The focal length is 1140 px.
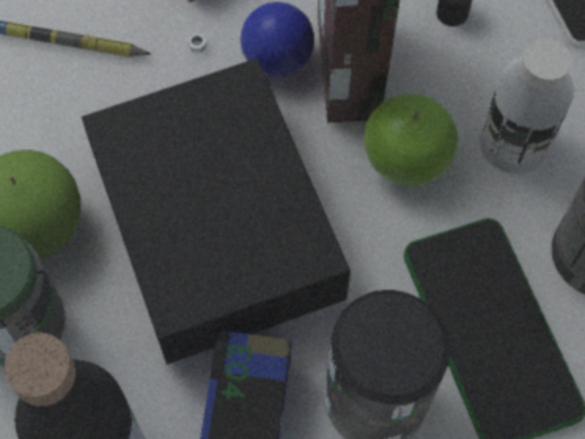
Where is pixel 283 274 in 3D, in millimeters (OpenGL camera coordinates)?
(-6, -35, -727)

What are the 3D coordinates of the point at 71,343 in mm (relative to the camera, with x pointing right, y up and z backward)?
(-149, -84, -766)

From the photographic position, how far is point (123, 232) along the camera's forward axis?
0.738m

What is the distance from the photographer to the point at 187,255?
73.2cm

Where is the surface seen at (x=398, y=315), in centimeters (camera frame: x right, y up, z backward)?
(5.9, -5.4, -64.8)

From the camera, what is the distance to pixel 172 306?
0.718 meters

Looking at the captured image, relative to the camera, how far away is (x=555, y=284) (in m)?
0.786

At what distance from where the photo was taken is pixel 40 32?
2.794 ft

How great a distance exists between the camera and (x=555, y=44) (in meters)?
0.727

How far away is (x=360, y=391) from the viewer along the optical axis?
2.076 ft

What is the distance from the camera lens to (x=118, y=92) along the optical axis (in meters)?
0.843

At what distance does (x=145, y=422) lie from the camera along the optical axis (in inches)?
29.33
